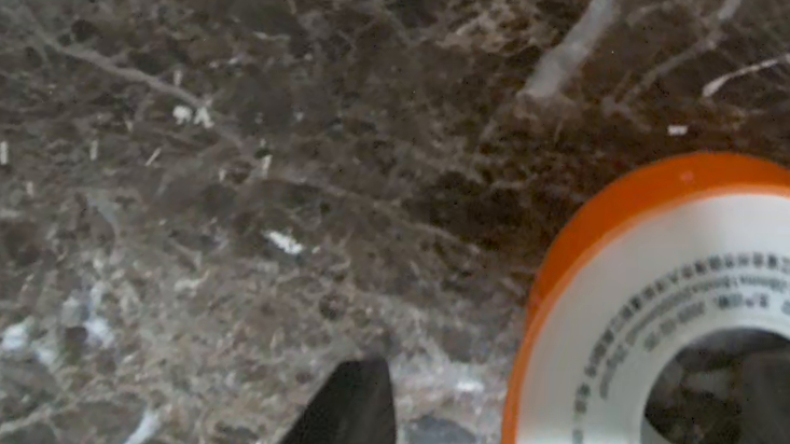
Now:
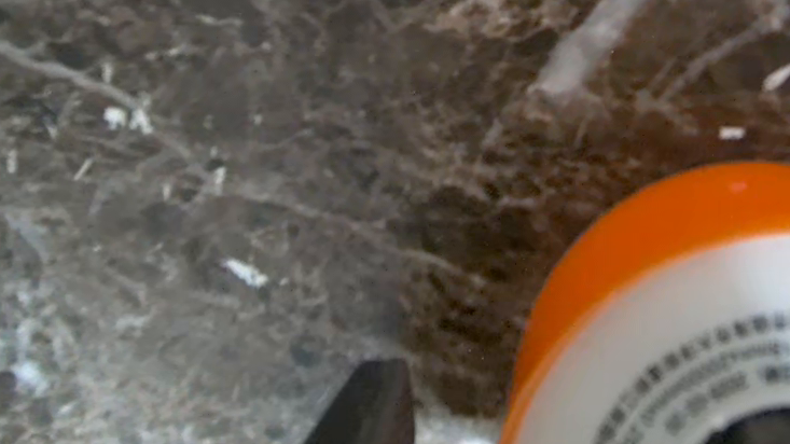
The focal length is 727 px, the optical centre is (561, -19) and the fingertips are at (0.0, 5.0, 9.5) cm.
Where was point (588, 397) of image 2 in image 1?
[586, 322]
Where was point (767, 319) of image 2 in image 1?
[720, 260]
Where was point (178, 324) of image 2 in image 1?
[226, 286]
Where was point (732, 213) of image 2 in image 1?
[690, 183]
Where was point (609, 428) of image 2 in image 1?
[601, 347]
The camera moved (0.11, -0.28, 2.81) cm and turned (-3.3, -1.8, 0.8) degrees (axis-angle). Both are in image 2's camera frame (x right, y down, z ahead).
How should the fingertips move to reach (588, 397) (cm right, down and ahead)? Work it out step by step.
In image 1: (586, 322)
Lens distortion: small
With the camera's turn undone = (586, 322) rotated by (3.3, 1.8, -0.8) degrees = (612, 272)
Parallax in y = 272 − 397 = -125 px
Pixels from centre = 272 − (-19) = 291 px
Depth = (focal length × move down − pixels from centre × move ahead) ÷ parallax = (727 × (-0.28) − 291 × 2.81) ÷ (-125) = (-203.56 − 817.71) ÷ (-125) = -1021.27 ÷ (-125) = 8.2 cm
Right of the camera ≈ 0.3 cm
Down from the camera ≈ 4.4 cm
Offset = (right, down, depth) − fingertips = (0.3, 4.4, 8.2) − (0.0, 5.0, 9.5) = (0.3, -0.6, -1.3) cm
Is that point where the fingertips would close? maybe
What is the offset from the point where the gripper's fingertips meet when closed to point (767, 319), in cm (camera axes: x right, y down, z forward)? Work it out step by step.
In image 1: (720, 260)
Lens distortion: small
With the camera's turn undone = (720, 260) rotated by (3.3, 1.8, -0.8) degrees = (744, 212)
Parallax in y = 212 − 319 = -107 px
Pixels from centre = 212 − (-19) = 231 px
Depth = (focal length × move down − pixels from centre × move ahead) ÷ parallax = (727 × (-0.28) − 231 × 2.81) ÷ (-107) = (-203.56 − 649.11) ÷ (-107) = -852.67 ÷ (-107) = 8.0 cm
Right of the camera ≈ 2.3 cm
Down from the camera ≈ 3.5 cm
Offset = (right, down, depth) − fingertips = (2.3, 3.5, 8.0) − (0.0, 5.0, 9.5) = (2.3, -1.5, -1.5) cm
Is that point where the fingertips would close? no
